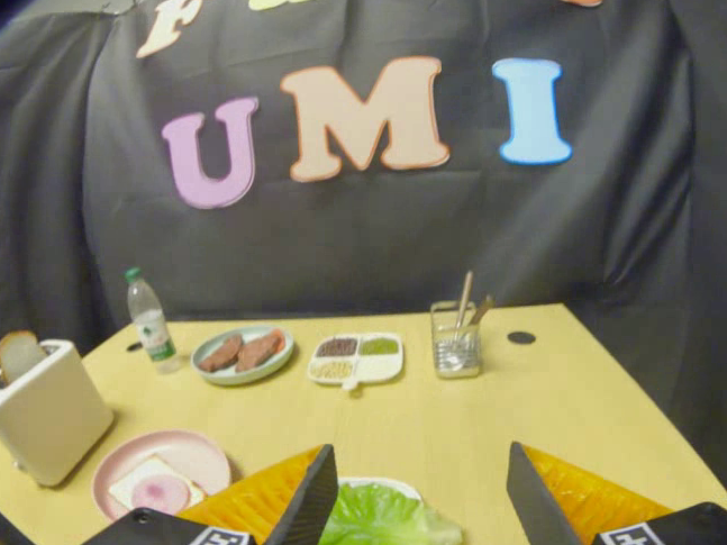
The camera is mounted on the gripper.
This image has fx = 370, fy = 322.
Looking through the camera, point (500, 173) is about 0.78 m away.
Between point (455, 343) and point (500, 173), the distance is 0.48 m.
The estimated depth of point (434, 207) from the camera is 0.82 m.
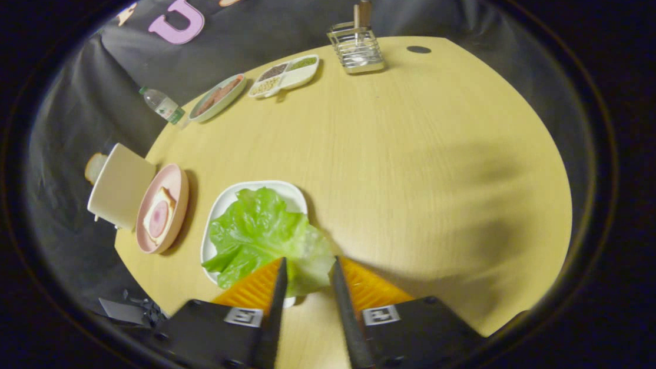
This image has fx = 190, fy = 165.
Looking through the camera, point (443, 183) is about 0.17 m away.
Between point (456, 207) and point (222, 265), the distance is 0.24 m.
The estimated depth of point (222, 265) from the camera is 0.16 m.
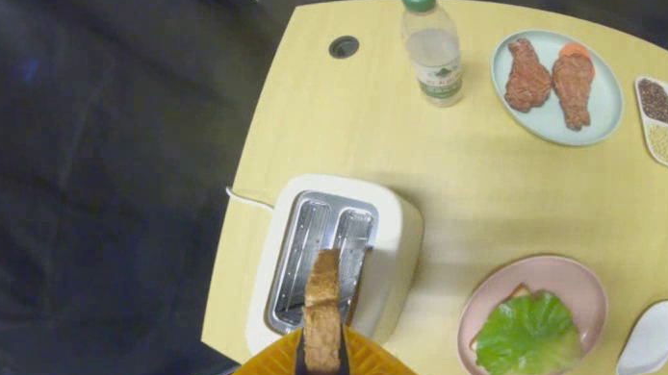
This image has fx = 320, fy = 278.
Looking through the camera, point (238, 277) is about 0.51 m away.
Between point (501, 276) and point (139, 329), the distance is 0.85 m.
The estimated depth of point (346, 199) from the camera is 0.28 m.
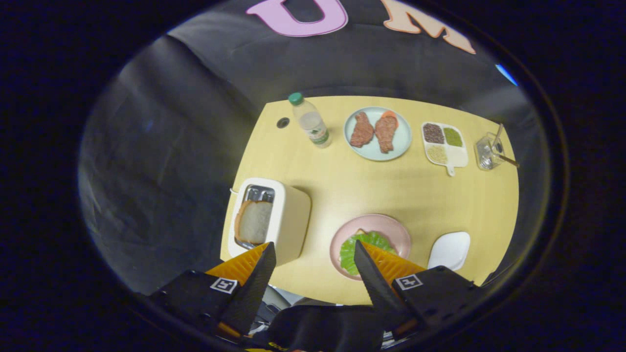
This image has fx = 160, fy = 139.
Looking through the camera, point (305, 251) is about 0.42 m away.
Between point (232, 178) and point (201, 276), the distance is 0.83 m.
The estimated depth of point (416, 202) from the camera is 0.38 m.
